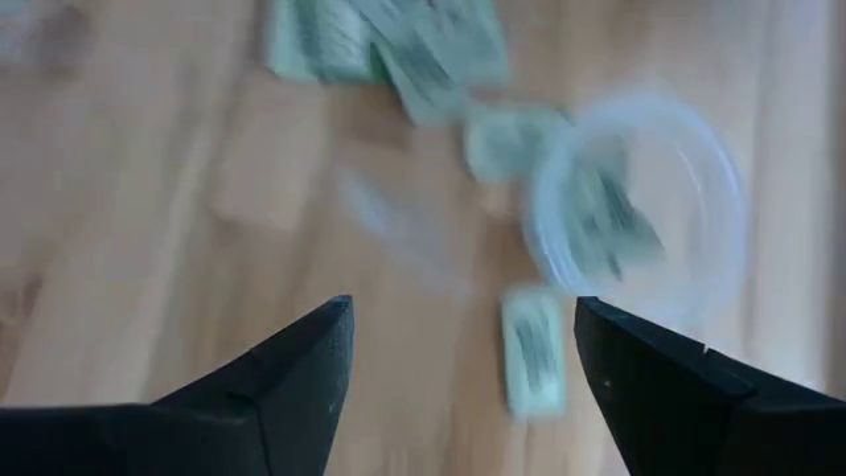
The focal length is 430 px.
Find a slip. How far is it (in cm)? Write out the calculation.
Pixel: (537, 351)
Endpoints: (529, 287), (537, 417)
Apparent size = √((537 - 529)² + (417 - 287)²) = 130 px
Physical size ≈ 6.6 cm
Distance = focal length · physical size / apparent size = 430 · 6.6 / 130 = 21.8 cm
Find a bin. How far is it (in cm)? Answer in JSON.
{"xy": [639, 210], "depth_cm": 24.8}
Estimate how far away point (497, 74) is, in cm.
23.1
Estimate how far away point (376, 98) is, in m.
0.211
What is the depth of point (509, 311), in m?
0.219
